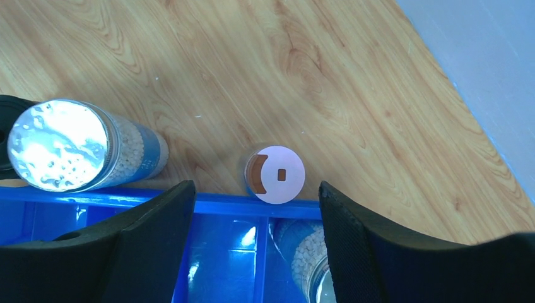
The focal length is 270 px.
Does the silver-lidded jar at (81, 149) lie on the left-hand or right-hand side of the gripper? Tell me briefly. Answer: I'd say left.
What distance along the pointing axis separates the jaws from the blue plastic tray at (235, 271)? Tell me briefly. Answer: 1.3 cm in the pointing direction.
Would the shiny grey lid at (58, 145) remain out ahead of the end effector after it moves 1 cm forward? (Y/N) Answer: Y.
How far is the shiny grey lid at (58, 145) displaced sideways from the gripper fingers? Tell me briefly. Answer: 11.7 cm left, roughly.
